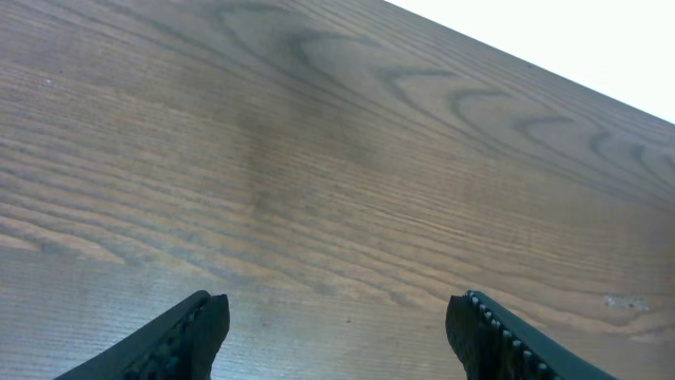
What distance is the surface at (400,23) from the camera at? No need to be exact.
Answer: 0.42 m
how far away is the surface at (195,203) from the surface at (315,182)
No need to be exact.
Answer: 0.11 m
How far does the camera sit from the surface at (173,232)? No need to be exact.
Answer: 0.29 m
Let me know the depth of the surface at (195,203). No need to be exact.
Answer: 0.31 m
